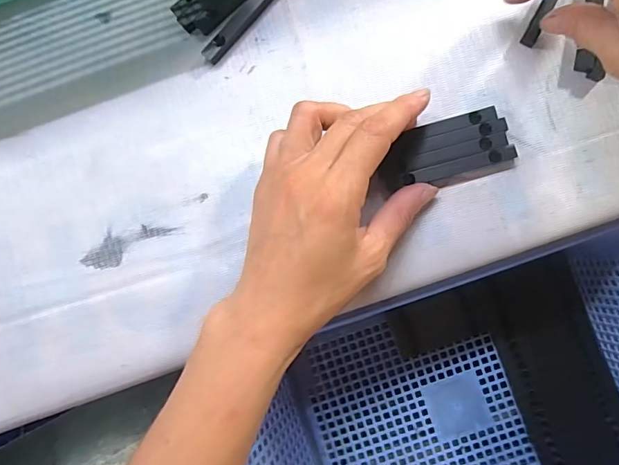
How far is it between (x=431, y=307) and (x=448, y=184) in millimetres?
146

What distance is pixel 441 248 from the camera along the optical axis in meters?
0.25

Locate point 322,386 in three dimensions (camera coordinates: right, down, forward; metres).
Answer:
(0.013, 0.129, 0.384)

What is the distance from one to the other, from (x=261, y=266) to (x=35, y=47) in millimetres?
206

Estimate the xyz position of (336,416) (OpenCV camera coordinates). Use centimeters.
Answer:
(2.5, 15.3, 38.2)

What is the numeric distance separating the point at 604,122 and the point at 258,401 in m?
0.24

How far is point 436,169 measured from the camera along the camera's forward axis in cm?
24.3

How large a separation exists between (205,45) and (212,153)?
66mm

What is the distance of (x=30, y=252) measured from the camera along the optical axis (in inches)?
11.45

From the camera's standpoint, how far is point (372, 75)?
252 mm

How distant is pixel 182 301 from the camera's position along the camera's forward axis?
0.27 meters

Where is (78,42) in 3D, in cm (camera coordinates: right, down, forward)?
(-14.2, -11.9, 28.2)

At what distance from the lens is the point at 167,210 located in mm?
276

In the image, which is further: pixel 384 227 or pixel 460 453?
pixel 460 453

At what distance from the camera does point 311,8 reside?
0.26 metres

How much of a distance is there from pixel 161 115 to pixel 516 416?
35.2 cm

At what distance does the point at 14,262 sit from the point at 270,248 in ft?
0.58

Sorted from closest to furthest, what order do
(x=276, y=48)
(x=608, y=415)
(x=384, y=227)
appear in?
(x=384, y=227) < (x=276, y=48) < (x=608, y=415)

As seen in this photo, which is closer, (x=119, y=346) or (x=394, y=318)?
(x=119, y=346)

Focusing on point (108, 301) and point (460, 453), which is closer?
point (108, 301)

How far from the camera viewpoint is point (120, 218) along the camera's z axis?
0.28 meters

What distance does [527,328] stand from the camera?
0.35m

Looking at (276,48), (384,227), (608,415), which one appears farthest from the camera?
(608,415)
